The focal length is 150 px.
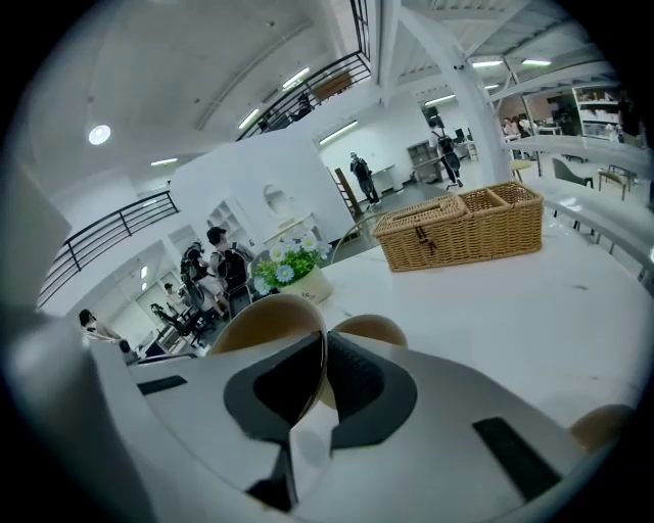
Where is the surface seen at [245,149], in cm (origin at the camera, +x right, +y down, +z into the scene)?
(-143.7, -193.9, 222.3)

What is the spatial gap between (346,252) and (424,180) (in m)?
3.562

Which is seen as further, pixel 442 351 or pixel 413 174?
pixel 413 174

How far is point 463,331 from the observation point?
141mm

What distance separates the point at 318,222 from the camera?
2.670 meters

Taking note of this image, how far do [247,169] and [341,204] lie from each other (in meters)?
1.833

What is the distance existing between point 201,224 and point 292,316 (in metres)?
4.146

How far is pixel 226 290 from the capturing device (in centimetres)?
138.7

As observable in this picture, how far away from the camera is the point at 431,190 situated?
111.41 inches

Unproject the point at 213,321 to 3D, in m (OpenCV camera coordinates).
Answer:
(-2.351, 1.306, 2.643)

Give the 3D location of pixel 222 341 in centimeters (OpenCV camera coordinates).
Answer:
(-10.6, 8.5, 12.8)

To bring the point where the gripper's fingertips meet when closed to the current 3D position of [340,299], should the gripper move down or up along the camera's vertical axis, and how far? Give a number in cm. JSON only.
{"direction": "down", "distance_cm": 4.0}

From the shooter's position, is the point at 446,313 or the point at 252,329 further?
the point at 446,313

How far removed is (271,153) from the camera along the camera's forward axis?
224.3 centimetres

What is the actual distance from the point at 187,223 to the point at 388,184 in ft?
18.183

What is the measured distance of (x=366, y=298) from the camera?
0.977 feet

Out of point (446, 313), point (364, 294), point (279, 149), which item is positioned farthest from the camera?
point (279, 149)

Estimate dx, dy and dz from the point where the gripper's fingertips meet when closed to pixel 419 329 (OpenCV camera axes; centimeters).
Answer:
(13.4, 4.5, 7.5)

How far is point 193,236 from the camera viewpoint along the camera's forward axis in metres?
3.172

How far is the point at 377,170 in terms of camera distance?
3934 millimetres

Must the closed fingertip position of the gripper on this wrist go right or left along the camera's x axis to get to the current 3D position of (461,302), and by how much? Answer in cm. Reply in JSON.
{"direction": "right", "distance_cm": 19.8}

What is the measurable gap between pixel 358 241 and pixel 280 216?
1482mm

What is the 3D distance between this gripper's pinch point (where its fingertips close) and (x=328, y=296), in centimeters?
27.0

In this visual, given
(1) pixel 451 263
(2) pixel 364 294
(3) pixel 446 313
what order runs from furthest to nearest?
(2) pixel 364 294 > (1) pixel 451 263 > (3) pixel 446 313

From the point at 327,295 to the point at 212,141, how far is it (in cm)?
717.8

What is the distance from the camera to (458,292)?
0.618 feet
